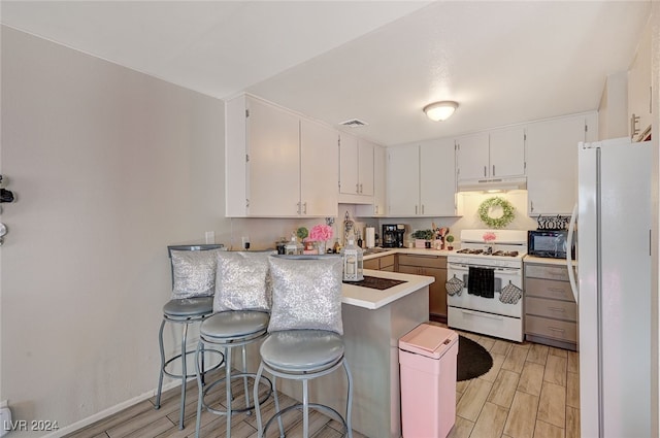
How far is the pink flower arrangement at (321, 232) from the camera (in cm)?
225.5
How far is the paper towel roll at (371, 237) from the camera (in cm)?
438.5
